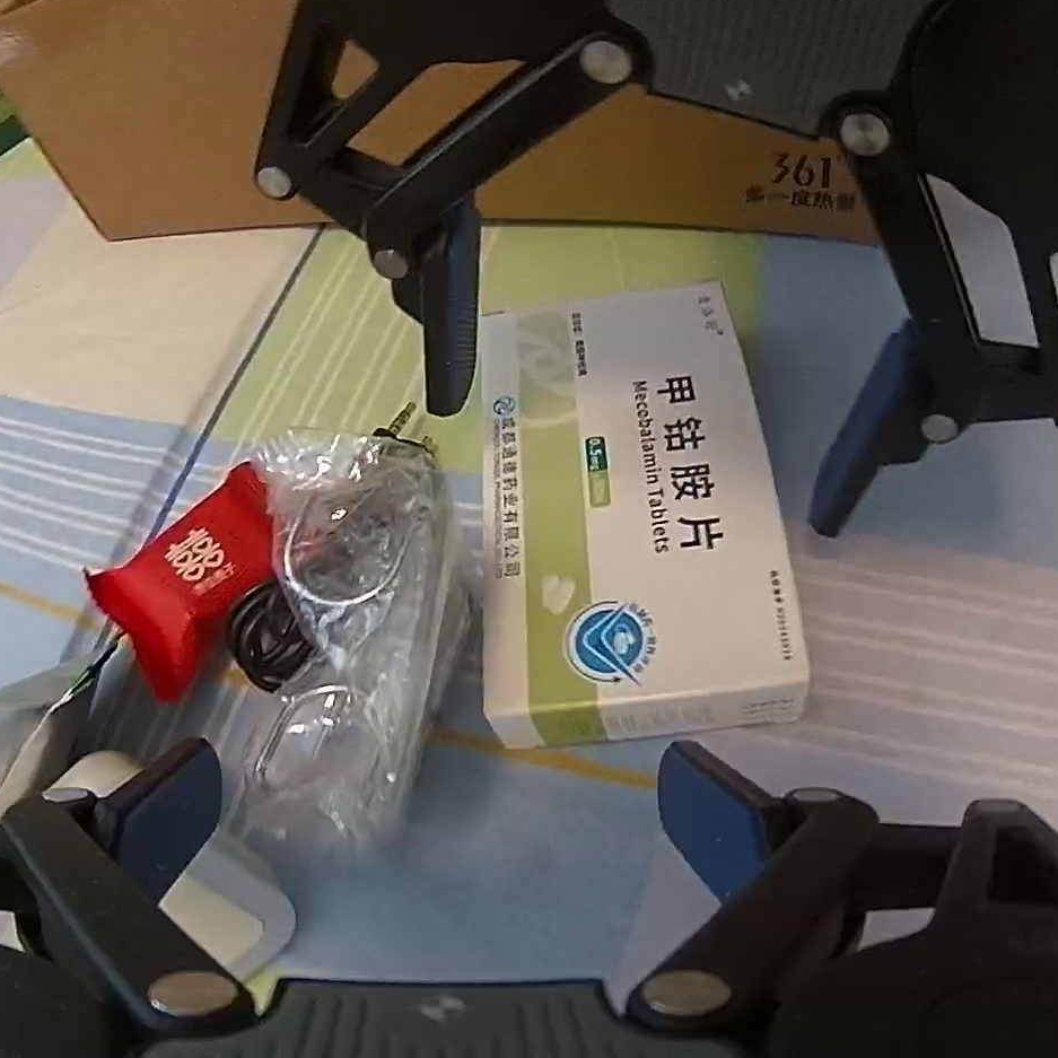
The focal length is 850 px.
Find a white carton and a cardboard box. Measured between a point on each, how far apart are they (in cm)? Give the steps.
White carton: at (641, 591), depth ~ 18.1 cm
Cardboard box: at (140, 51), depth ~ 24.6 cm
Difference in the image plane ~ 23.9 cm
Depth difference = 24.6 - 18.1 = 6.5 cm
Distance = sqrt(difference in the image plane**2 + depth difference**2) = sqrt(23.9**2 + 6.5**2) = 24.8 cm
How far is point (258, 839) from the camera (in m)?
0.20
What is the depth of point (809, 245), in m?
0.25
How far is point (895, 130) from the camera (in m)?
0.09
